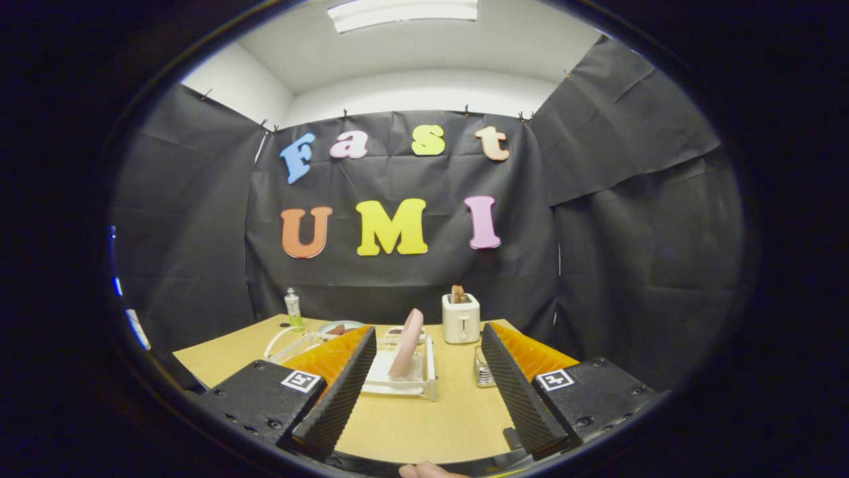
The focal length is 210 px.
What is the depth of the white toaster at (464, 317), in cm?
69.2
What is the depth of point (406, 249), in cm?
104.5
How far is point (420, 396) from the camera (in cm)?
33.4
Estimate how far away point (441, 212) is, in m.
1.079
